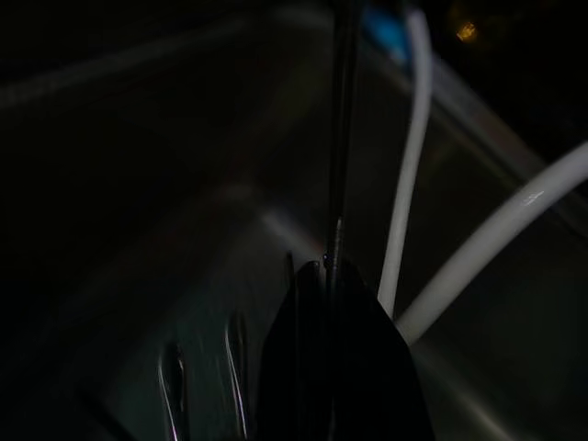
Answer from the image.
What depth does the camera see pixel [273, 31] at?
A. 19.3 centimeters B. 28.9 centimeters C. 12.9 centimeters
A. 19.3 centimeters
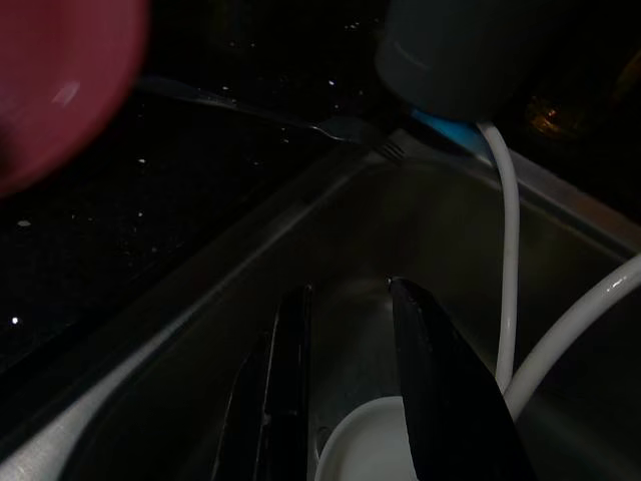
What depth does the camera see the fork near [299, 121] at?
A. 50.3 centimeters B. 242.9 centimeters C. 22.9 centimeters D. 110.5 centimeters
C. 22.9 centimeters
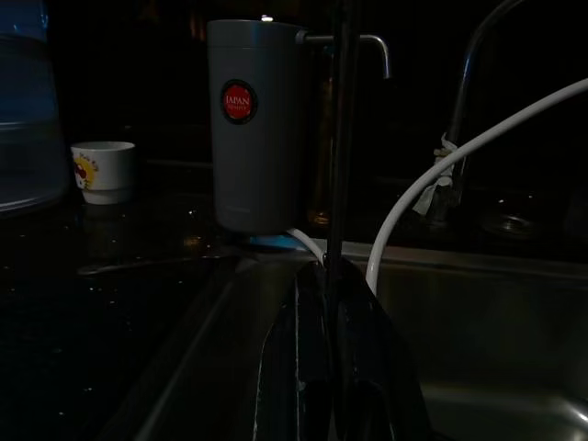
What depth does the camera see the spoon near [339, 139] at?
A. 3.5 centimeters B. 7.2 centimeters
B. 7.2 centimeters
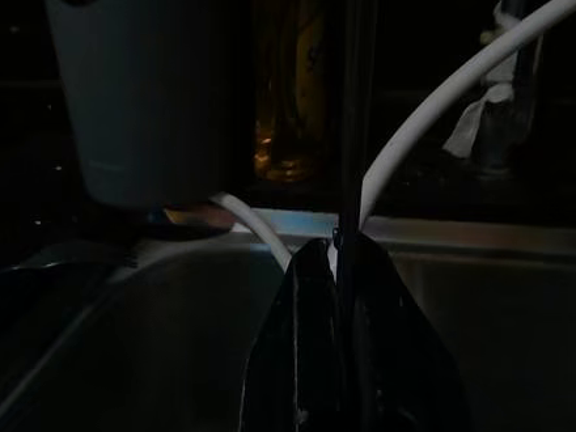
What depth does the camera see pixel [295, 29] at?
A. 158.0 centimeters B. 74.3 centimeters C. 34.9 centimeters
C. 34.9 centimeters
